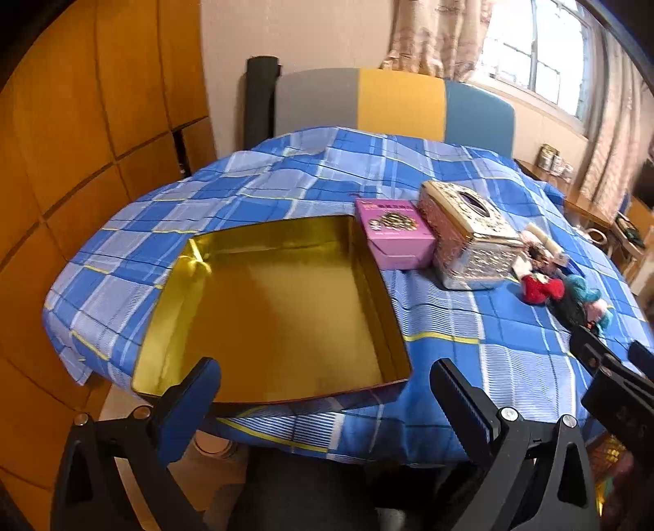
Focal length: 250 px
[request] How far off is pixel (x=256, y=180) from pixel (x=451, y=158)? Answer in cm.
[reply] Pixel (x=451, y=158) and pixel (x=256, y=180) sit about 70.6 cm from each other.
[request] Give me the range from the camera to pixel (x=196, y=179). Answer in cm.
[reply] The depth of pixel (x=196, y=179) is 72.8 cm.
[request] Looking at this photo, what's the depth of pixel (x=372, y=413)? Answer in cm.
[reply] In this image, the depth of pixel (x=372, y=413) is roughly 22.3 cm.
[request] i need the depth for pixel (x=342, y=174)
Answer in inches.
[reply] Pixel (x=342, y=174) lies at roughly 25.8 in from the camera.
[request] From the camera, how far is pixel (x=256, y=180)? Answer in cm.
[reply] Pixel (x=256, y=180) lies at roughly 63.6 cm from the camera.
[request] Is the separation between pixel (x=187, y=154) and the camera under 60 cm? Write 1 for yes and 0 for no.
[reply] 0
